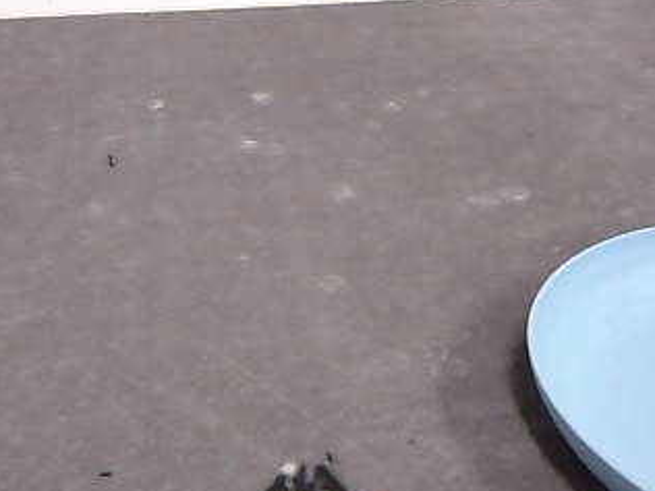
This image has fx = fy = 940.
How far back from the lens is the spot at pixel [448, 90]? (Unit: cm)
Around 62.2 cm
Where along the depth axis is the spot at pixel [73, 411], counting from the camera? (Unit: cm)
Around 33.0 cm
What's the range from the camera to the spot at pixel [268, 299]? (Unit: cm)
Around 39.7 cm
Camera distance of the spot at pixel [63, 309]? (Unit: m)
Around 0.387 m
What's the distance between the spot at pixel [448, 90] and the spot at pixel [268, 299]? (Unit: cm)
Around 27.7 cm
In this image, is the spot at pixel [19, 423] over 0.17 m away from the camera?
Yes
